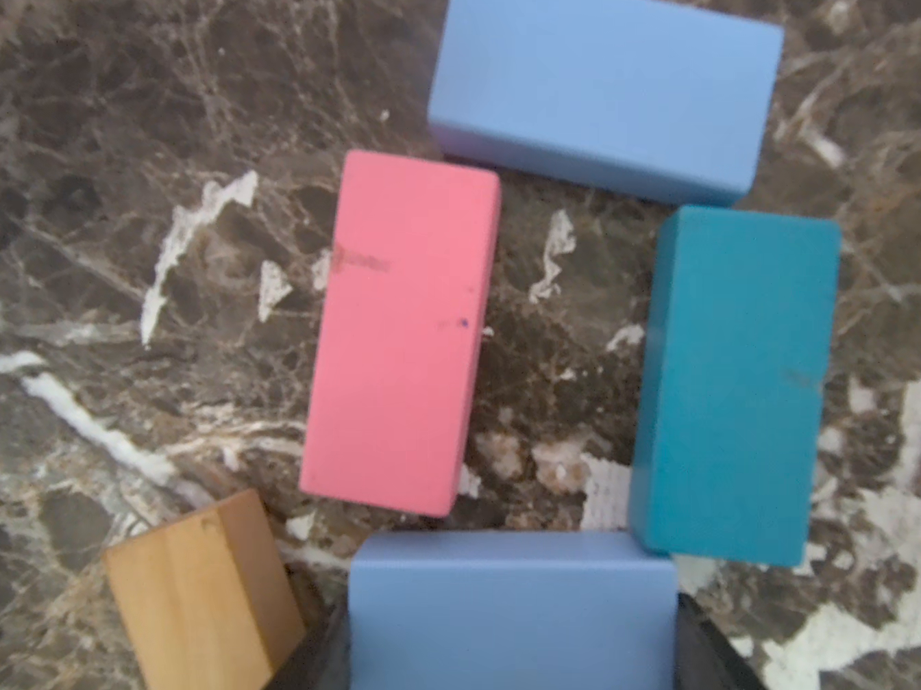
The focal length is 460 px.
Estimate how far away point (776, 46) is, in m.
0.082
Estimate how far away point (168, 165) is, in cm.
10.1
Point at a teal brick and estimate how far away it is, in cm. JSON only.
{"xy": [737, 387], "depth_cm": 8.4}
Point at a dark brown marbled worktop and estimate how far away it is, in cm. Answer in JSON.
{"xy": [35, 231], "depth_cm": 10.2}
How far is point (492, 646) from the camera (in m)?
0.084
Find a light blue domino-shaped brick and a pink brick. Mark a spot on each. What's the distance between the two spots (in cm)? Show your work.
Light blue domino-shaped brick: at (510, 630), depth ≈ 8.4 cm
Pink brick: at (399, 331), depth ≈ 8.5 cm
Offset in the image plane ≈ 5.5 cm
Depth offset = 8.5 - 8.4 = 0.1 cm
Total distance = √(offset in the image plane² + depth offset²) = √(5.5² + 0.1²) = 5.5 cm
